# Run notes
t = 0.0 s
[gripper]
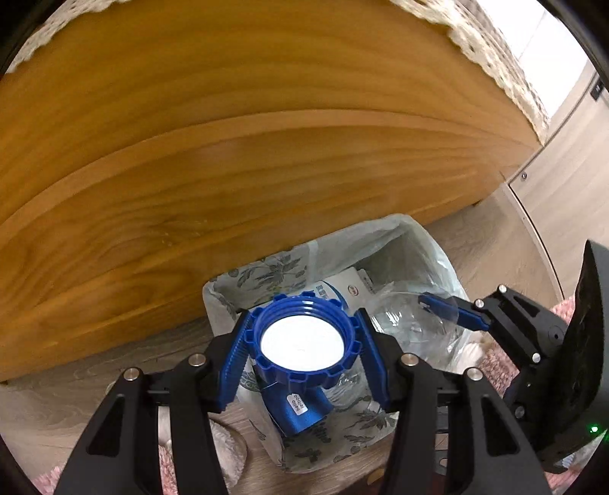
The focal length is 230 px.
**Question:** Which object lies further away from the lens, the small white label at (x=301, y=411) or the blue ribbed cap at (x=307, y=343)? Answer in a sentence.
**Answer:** The small white label is deeper.

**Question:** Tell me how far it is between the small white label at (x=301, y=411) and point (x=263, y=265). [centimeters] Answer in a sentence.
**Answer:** The distance is about 15.0 cm.

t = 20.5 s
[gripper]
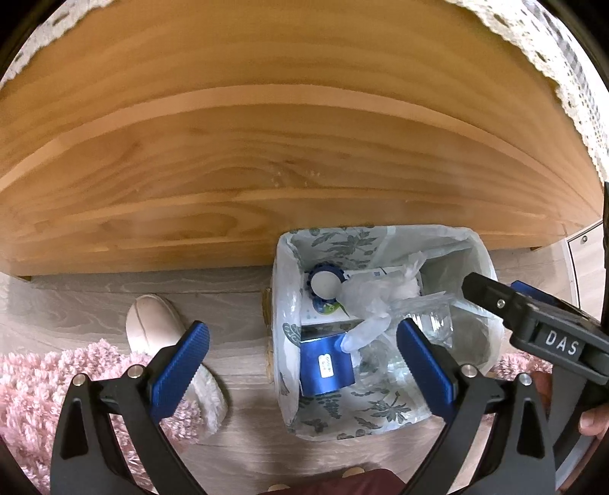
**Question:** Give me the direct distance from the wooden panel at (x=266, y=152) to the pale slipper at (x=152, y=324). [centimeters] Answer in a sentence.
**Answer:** They're about 31.7 cm apart.

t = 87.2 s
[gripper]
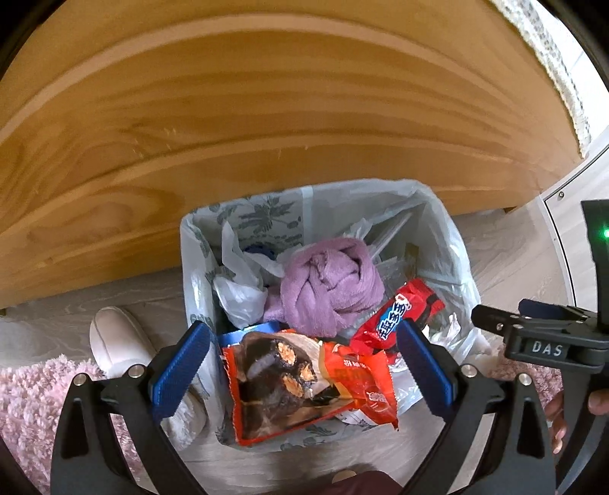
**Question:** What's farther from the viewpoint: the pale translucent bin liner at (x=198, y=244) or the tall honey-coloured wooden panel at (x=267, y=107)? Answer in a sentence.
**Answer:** The pale translucent bin liner, it's more distant.

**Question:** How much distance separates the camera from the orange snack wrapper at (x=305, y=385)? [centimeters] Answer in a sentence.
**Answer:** Its depth is about 14.8 cm.

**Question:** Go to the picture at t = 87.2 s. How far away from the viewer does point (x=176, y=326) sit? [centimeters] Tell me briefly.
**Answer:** About 31.6 cm from the camera.

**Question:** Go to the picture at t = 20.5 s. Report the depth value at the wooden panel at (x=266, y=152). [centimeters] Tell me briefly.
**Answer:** About 11.3 cm.

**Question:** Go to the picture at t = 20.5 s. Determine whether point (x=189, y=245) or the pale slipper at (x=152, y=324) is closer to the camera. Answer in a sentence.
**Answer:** Point (x=189, y=245) is closer to the camera.

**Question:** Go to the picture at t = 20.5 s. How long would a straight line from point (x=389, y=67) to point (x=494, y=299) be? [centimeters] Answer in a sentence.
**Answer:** I'd say 13.2 cm.

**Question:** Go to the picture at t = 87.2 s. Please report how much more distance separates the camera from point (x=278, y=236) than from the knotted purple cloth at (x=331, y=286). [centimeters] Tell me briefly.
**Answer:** Approximately 6.4 cm.

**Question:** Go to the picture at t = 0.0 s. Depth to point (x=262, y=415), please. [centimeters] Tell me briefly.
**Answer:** Depth: 16.2 cm.

